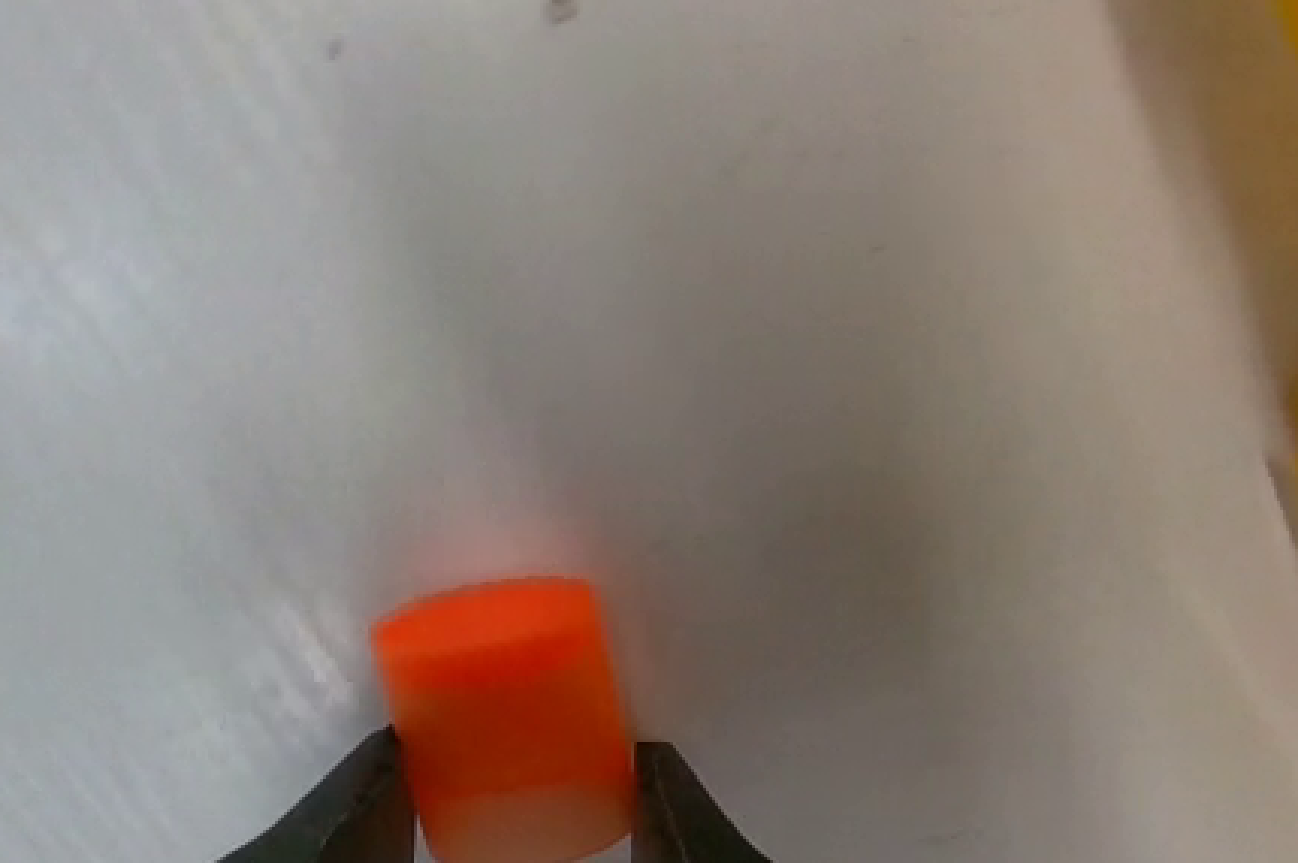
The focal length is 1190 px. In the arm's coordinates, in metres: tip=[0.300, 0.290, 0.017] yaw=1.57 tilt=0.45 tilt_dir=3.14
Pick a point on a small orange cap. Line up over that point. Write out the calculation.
Small orange cap: at (505, 707)
Going straight down, the gripper lands at: (520, 765)
Gap right in the picture ≈ -0.001 m
Gap up in the picture ≈ 0.011 m
Picture right, in the arm's axes = (cos(yaw), sin(yaw)) = (cos(1.57), sin(1.57)) = (0.001, 1.000)
Picture up, in the arm's axes = (-sin(yaw), cos(yaw)) = (-1.000, 0.001)
Move = gap right × picture right + gap up × picture up = -0.001 × (0.001, 1.000) + 0.011 × (-1.000, 0.001) = (-0.011, -0.001) m
Target = tip + move = (0.300, 0.290) + (-0.011, -0.001) = (0.289, 0.289) m
Distance to move = √((-0.011)² + (-0.001)²) = 0.011 m
Already lined up (within 0.02 m)? 0.011 < 0.02, so yes
